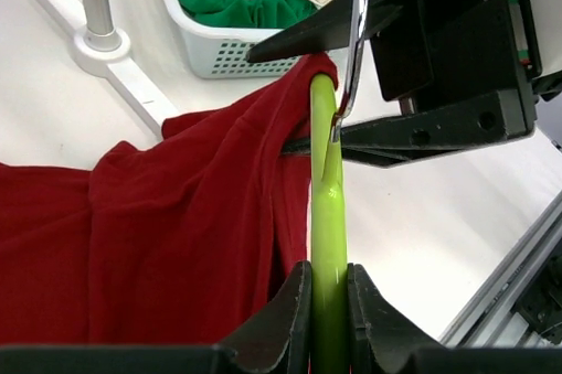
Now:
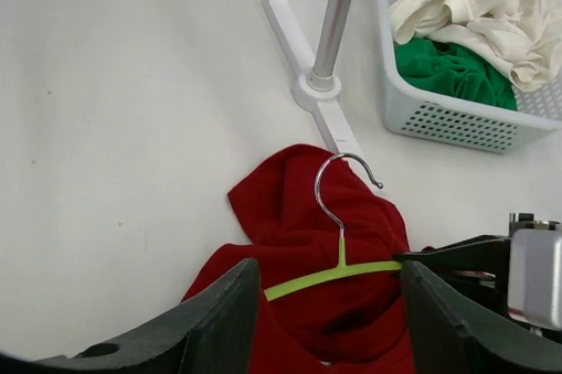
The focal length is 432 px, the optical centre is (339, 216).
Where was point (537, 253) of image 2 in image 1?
moved
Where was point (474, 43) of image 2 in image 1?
out of view
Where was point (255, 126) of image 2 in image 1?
[40, 109]
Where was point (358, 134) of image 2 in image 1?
[167, 90]
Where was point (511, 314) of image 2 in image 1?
moved
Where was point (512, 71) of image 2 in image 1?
out of view
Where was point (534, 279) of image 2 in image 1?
moved
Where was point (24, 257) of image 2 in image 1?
out of view
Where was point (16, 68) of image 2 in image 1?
out of view
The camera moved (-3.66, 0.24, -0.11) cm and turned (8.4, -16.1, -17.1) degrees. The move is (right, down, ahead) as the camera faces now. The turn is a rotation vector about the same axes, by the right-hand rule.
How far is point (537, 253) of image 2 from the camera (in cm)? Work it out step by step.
Same point in image 1: it moved, so can't triangulate
Depth ≈ 18.4 cm
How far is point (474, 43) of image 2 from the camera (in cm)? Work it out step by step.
Same point in image 1: out of view, so can't triangulate
Depth ≈ 54.1 cm
